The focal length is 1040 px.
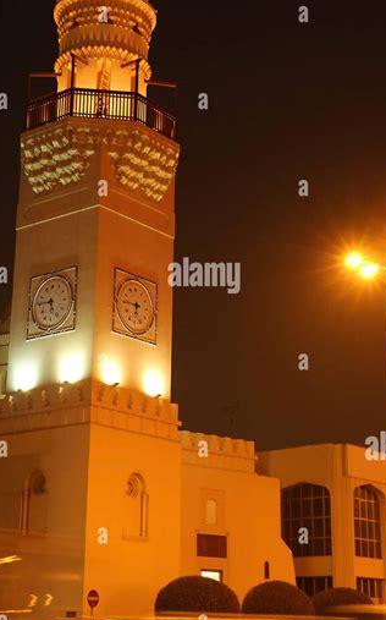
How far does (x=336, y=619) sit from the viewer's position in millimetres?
31015

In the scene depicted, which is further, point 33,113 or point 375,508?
point 375,508

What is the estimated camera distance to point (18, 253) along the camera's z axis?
36.5 m

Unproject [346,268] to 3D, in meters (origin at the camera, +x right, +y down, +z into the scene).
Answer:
(4.41, -1.20, 29.81)

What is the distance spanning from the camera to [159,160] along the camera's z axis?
36.2 meters

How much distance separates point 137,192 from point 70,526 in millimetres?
11880

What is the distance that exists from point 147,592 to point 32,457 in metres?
5.46

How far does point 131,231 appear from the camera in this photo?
3545 centimetres

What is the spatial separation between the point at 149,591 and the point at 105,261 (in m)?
10.6

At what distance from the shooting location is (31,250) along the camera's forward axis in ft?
118

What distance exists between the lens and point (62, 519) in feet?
102

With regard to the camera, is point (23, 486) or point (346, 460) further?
point (346, 460)

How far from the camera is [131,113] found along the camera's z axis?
3604 centimetres

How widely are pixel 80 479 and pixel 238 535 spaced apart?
8068mm

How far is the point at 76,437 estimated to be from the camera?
103 feet

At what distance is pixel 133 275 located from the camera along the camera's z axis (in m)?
35.2

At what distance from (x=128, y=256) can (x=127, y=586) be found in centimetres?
1085

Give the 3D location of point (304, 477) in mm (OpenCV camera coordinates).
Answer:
(4736, 7090, 43911)

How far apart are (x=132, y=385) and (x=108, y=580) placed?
6511 mm

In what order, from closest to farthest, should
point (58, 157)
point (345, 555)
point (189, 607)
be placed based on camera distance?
point (189, 607) < point (58, 157) < point (345, 555)

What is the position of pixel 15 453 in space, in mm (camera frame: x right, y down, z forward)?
(-5671, 4561, 33169)

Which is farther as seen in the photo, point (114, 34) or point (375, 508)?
point (375, 508)

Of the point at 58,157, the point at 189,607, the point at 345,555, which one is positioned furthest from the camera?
the point at 345,555
